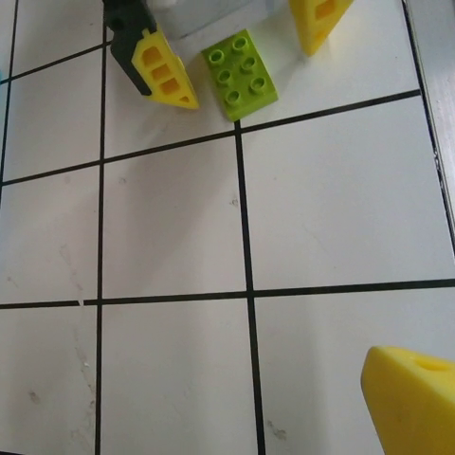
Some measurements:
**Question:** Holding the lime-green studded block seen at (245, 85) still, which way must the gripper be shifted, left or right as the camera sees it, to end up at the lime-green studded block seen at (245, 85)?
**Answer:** Right

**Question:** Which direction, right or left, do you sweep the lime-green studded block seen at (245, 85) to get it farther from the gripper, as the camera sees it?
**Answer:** Right

